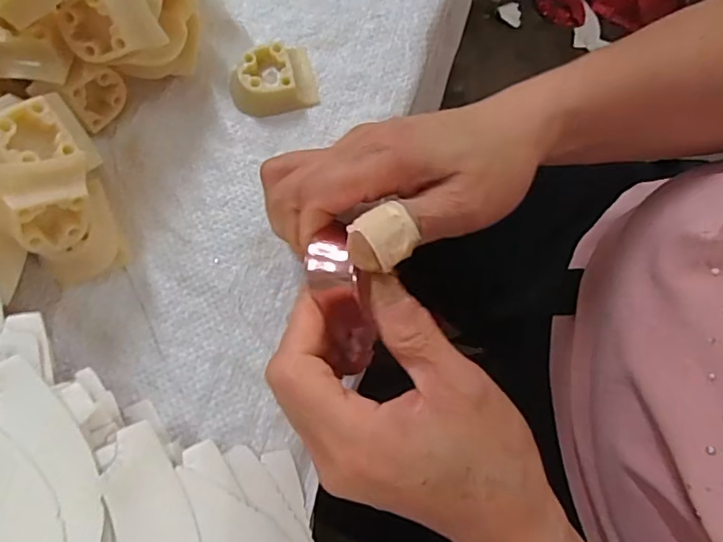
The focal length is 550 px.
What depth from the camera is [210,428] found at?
0.262m

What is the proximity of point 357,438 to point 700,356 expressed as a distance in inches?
6.33

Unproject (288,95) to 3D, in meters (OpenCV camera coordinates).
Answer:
(-0.040, -0.096, 0.294)

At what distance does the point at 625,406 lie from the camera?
0.265 metres

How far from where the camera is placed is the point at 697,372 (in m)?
0.245

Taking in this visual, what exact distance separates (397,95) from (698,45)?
146 mm

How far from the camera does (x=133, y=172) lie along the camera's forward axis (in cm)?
29.4

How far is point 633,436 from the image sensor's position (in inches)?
10.29

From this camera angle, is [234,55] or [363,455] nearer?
[363,455]

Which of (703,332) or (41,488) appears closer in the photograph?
(41,488)

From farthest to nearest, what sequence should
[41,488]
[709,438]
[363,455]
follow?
[709,438] → [41,488] → [363,455]

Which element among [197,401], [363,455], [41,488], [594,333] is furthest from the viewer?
[594,333]

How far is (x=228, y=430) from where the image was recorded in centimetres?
26.2

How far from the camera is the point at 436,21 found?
0.324 meters

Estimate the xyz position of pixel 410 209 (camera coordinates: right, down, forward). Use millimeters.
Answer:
(18, -24, 210)

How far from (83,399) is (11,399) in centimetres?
2.6

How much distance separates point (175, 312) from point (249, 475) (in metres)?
0.087

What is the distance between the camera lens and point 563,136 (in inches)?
9.79

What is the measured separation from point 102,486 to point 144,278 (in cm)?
10.2

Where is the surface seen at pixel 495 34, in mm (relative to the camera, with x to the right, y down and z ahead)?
(274, -493, 1137)

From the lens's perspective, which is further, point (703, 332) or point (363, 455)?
point (703, 332)

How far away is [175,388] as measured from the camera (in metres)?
0.267

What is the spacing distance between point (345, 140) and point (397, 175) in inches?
1.21
